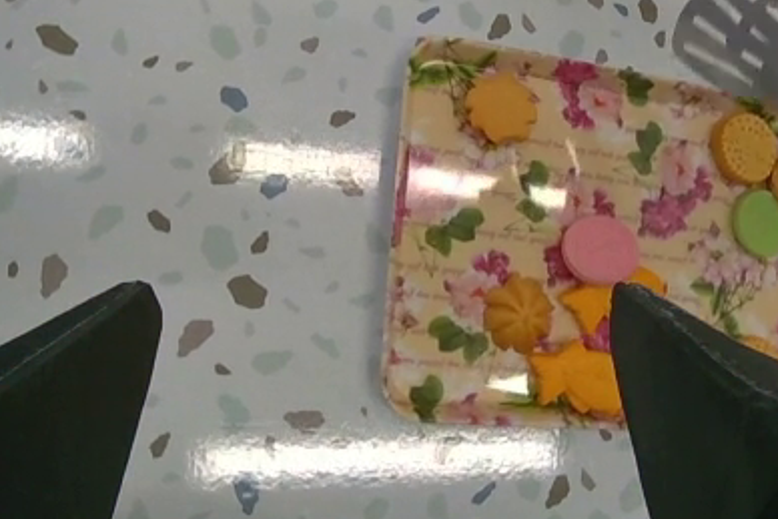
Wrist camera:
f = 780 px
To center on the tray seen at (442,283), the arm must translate right.
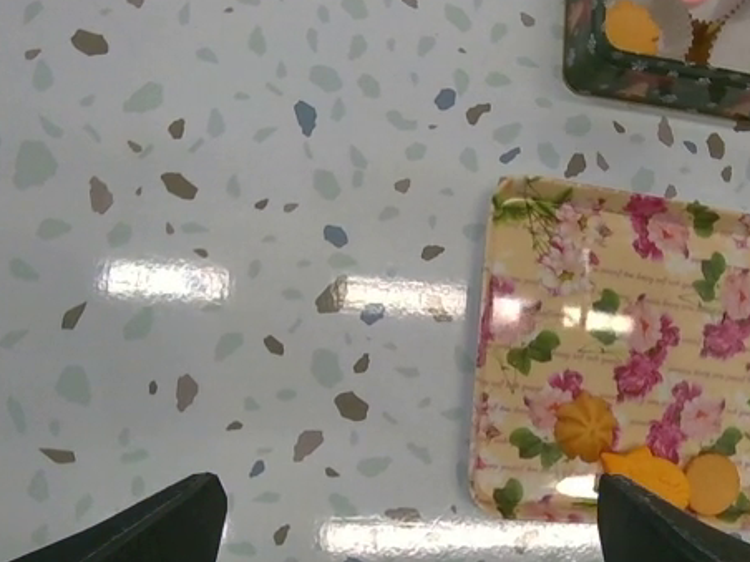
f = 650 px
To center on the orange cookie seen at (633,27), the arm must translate right.
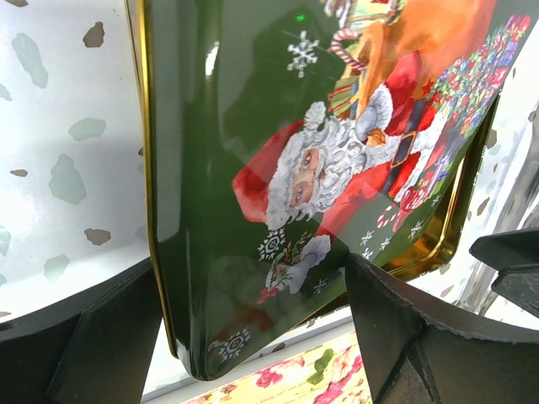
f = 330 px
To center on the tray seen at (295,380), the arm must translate right.
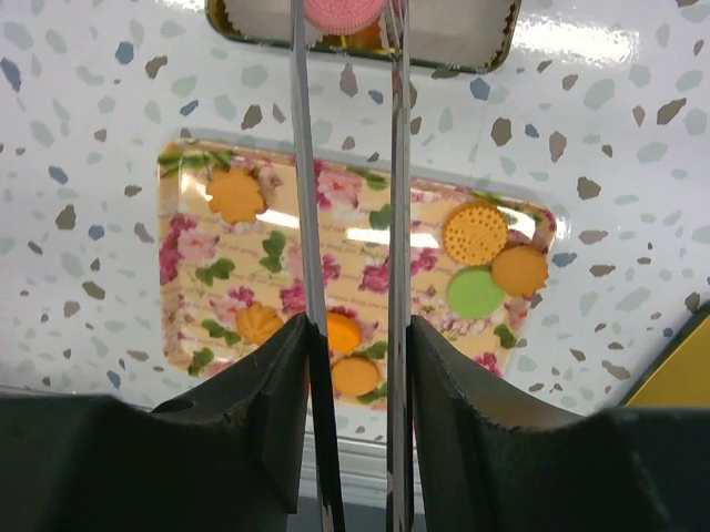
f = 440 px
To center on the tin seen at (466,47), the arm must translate right.
